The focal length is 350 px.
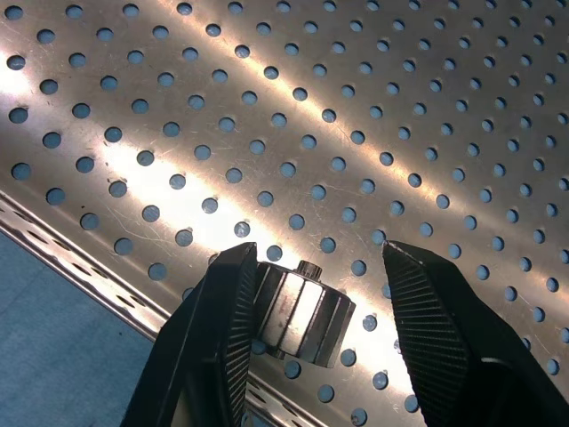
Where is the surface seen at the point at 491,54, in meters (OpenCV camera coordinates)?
(0.132, -0.098, 0.214)

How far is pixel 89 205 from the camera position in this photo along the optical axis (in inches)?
6.03

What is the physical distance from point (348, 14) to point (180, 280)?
6.78 inches

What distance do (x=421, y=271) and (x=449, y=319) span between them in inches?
0.57

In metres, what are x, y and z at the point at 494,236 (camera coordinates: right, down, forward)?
(0.117, 0.012, 0.188)

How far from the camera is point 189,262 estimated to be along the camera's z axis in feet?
0.512

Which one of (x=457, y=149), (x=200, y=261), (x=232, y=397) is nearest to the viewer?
(x=232, y=397)

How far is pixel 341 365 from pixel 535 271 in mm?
121

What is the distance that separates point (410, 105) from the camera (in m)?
0.195

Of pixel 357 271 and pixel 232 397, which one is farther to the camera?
pixel 357 271

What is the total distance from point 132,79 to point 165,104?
1.9cm

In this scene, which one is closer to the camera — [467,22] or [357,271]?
[357,271]

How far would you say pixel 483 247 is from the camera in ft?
0.608

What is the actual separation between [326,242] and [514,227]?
0.359 feet

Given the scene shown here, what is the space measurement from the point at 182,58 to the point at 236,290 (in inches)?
5.48

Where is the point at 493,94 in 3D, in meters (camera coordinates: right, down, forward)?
(0.130, -0.071, 0.208)

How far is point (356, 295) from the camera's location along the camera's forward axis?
6.56 inches

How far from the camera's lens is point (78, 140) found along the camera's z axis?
15.7 centimetres

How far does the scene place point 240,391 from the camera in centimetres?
7.3

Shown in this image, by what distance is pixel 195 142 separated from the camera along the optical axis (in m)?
0.165

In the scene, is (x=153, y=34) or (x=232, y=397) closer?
(x=232, y=397)

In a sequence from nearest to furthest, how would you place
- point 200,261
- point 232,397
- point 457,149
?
point 232,397, point 200,261, point 457,149

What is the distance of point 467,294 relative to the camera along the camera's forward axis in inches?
2.86
